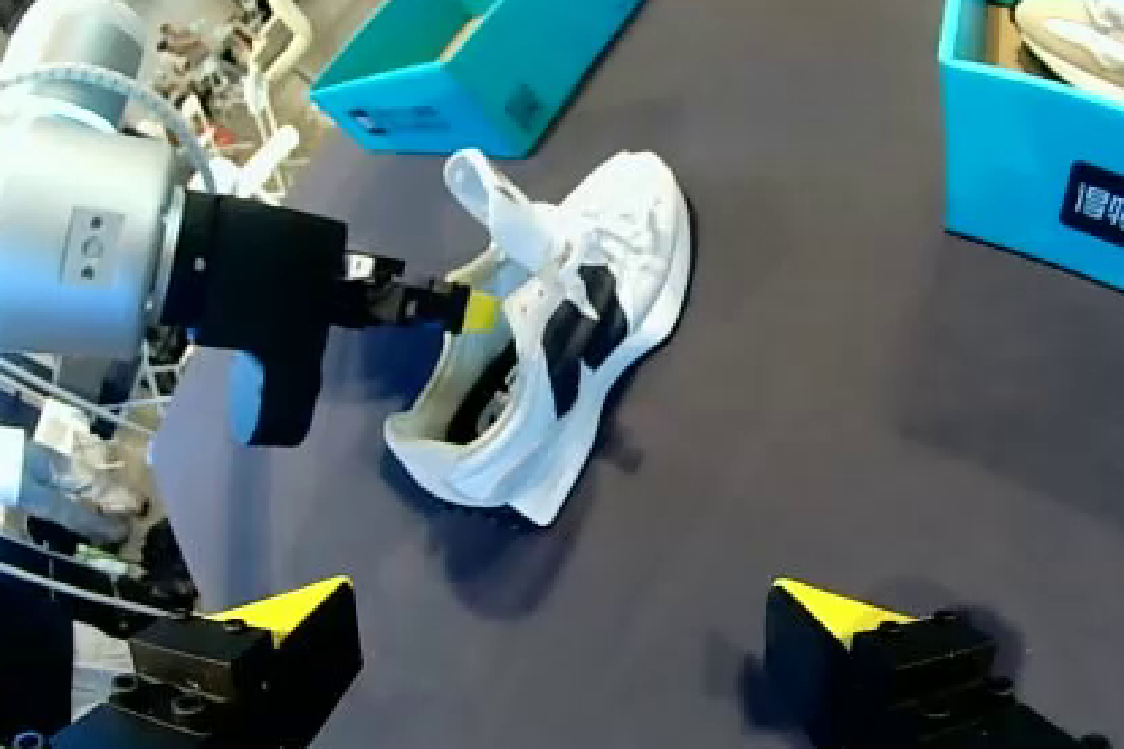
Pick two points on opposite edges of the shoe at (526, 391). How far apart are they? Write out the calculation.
Physical size ≈ 22.4 cm
Edge pixels: (499, 507), (576, 188)
Size in the image = √((576 − 499)² + (507 − 188)²) = 328 px
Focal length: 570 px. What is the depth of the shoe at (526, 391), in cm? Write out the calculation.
Depth = focal length × physical size / size in the image = 570 × 22.4 / 328 = 38.9 cm
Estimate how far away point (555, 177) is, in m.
0.53
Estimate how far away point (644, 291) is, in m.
0.37
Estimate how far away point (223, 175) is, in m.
1.56
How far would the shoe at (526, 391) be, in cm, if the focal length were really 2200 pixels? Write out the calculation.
Depth = focal length × physical size / size in the image = 2200 × 22.4 / 328 = 150.2 cm
